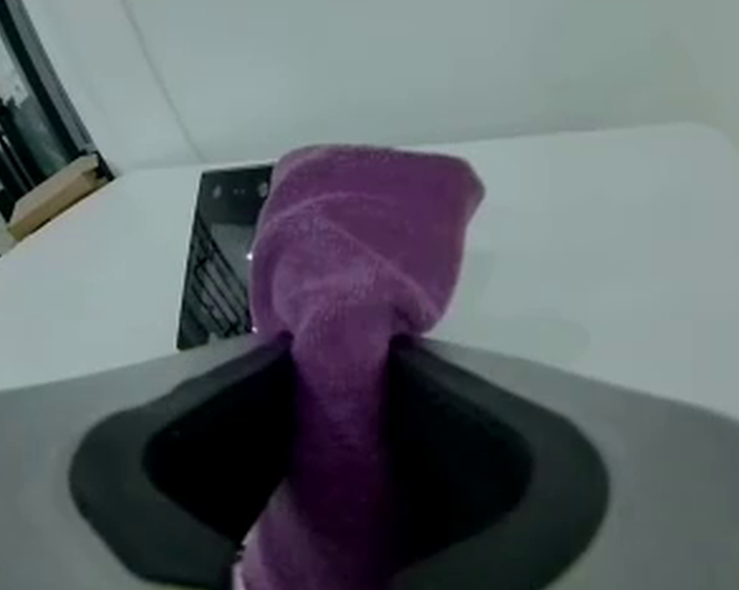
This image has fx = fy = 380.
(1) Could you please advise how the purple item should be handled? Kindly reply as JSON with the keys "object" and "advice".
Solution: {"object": "purple cloth", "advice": "Keep a steady grip on the bunched fabric, move slowly so it does not snag, and lower it before opening the jaws."}
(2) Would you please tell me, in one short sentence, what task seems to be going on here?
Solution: The gripper seems to be picking up or moving a purple cloth over a white table.
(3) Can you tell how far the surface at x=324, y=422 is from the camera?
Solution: Approx. 4.4 inches
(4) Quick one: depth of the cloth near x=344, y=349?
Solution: Approx. 4.1 inches
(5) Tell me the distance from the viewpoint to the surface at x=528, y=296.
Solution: Approx. 9.0 inches
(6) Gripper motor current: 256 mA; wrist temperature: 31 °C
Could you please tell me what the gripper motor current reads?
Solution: It reads 256 mA.
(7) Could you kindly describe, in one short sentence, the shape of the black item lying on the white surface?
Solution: The visible part of it looks flat and rectangular.
